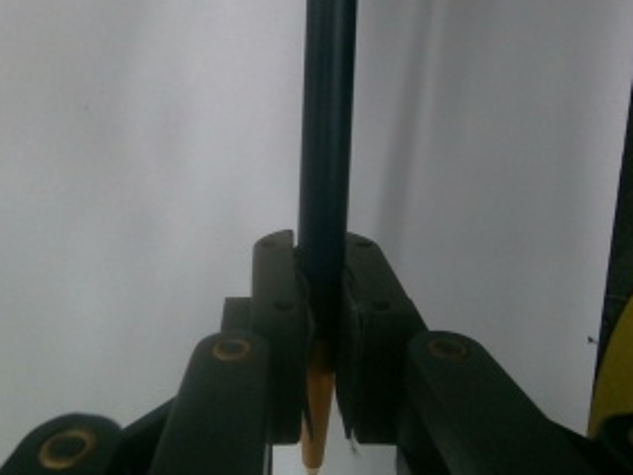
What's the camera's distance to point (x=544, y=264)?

Estimated at 164 mm.

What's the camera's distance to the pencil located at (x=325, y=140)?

Estimated at 87 mm.

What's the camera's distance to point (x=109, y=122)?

Estimated at 165 mm.

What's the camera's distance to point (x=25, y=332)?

Estimated at 150 mm.

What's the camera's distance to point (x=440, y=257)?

Estimated at 162 mm.

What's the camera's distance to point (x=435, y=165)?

Estimated at 168 mm.

